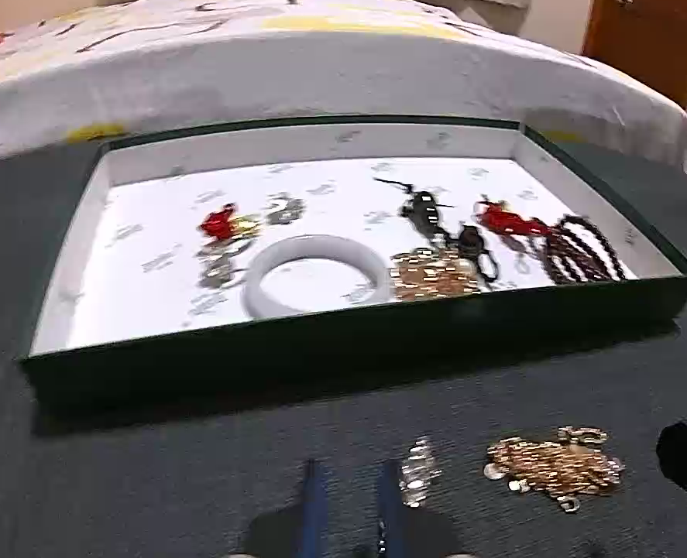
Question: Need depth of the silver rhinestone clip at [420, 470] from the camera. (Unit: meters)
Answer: 0.153

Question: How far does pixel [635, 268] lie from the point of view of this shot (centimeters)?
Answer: 26.1

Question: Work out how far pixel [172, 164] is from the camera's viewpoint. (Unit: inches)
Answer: 12.5

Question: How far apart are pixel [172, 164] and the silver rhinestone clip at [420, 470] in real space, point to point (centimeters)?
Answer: 26.6

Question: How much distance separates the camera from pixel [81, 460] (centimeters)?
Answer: 14.6

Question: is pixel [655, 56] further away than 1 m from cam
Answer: Yep.

